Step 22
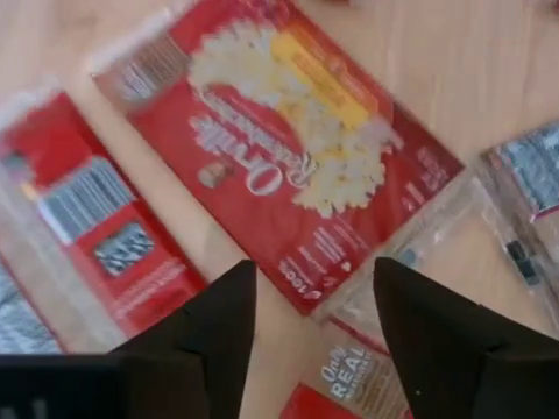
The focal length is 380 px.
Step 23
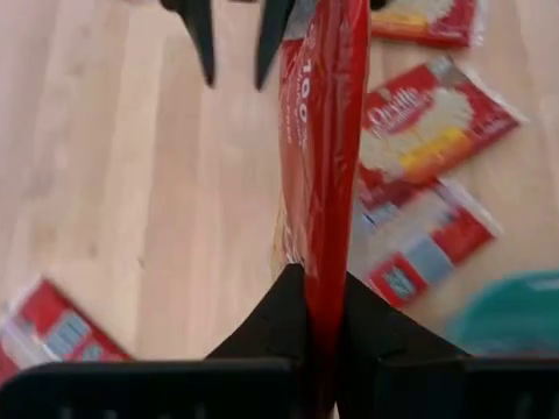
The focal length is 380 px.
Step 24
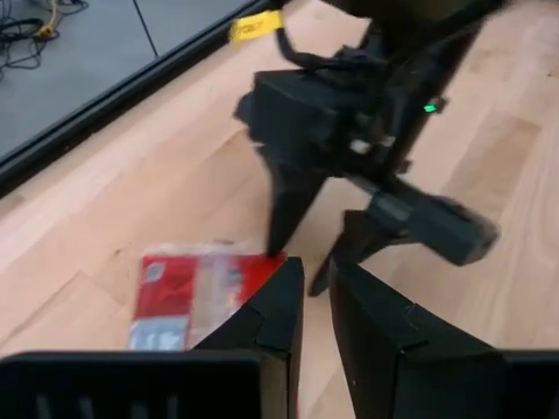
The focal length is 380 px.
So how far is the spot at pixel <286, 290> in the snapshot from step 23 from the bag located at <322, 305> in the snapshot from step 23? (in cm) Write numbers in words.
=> One centimetre
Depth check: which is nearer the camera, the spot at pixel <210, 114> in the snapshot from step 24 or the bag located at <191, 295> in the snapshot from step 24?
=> The bag located at <191, 295> in the snapshot from step 24
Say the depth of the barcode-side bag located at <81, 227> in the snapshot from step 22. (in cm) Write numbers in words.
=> Seventeen centimetres
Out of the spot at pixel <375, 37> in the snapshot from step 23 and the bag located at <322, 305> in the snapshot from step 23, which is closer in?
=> The bag located at <322, 305> in the snapshot from step 23
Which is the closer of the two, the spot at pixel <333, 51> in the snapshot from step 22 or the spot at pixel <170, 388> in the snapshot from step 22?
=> The spot at pixel <170, 388> in the snapshot from step 22
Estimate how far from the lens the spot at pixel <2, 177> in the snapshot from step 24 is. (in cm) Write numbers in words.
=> Thirty-two centimetres
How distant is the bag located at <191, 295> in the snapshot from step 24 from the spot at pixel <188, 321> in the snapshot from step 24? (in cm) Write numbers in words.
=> Two centimetres
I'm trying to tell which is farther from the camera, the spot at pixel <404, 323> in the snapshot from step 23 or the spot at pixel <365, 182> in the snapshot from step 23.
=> The spot at pixel <365, 182> in the snapshot from step 23
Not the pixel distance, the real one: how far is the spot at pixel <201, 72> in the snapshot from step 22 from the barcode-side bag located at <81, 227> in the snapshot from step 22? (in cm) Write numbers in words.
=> Ten centimetres
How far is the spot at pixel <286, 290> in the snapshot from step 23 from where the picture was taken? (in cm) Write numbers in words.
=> Eight centimetres
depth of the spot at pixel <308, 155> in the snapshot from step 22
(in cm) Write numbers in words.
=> Nineteen centimetres
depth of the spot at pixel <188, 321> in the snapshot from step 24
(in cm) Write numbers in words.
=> Twenty-four centimetres
